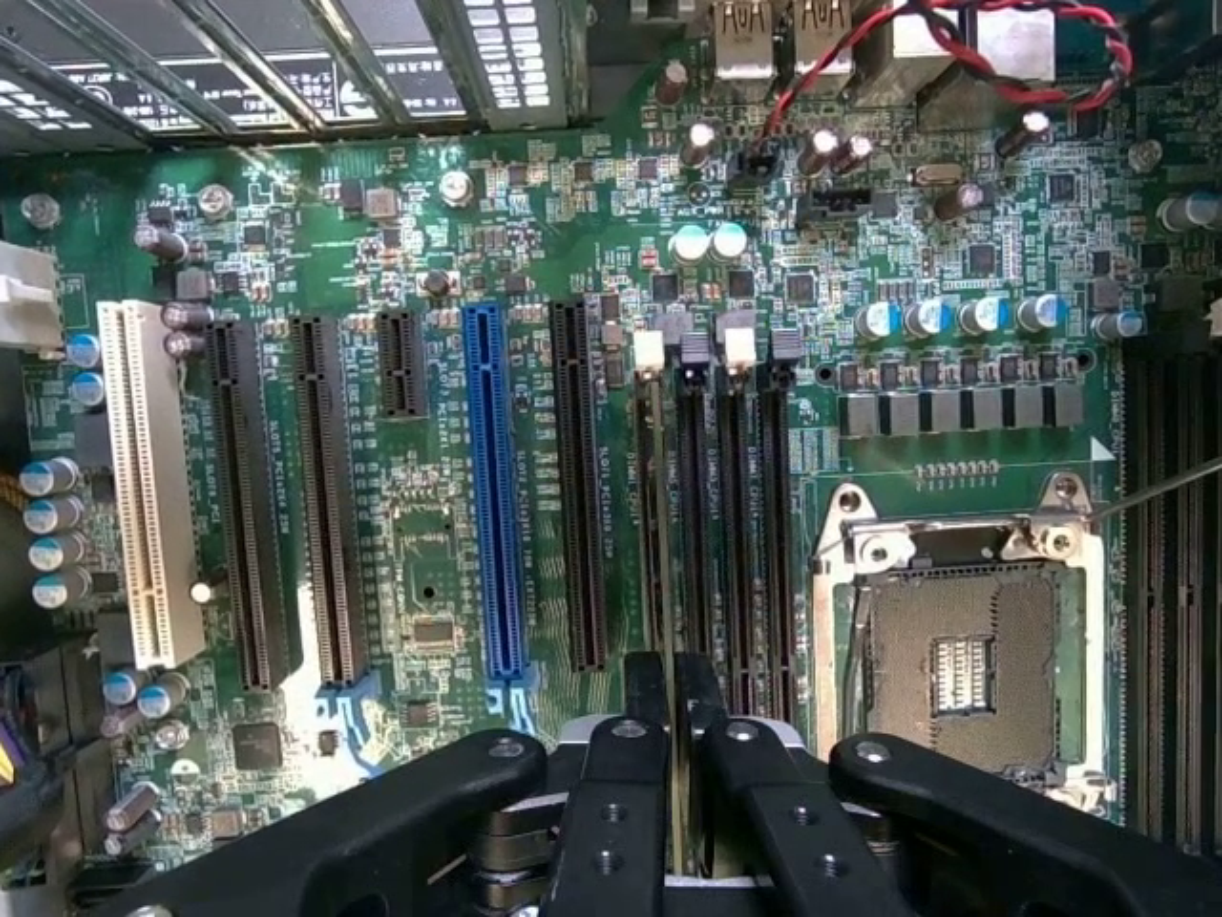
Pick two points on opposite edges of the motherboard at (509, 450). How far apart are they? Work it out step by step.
Actual size ≈ 27.1 cm
Edge pixels: (35, 474), (1124, 419)
Apparent size = √((1124 − 35)² + (474 − 419)²) = 1090 px
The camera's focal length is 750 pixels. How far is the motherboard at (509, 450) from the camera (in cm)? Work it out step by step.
Distance = focal length × actual size / apparent size = 750 × 27.1 / 1090 = 18.6 cm
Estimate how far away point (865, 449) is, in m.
0.19
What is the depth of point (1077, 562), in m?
0.19
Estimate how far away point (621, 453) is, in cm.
18.9
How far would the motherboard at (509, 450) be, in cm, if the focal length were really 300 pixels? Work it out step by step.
Distance = focal length × actual size / apparent size = 300 × 27.1 / 1090 = 7.5 cm
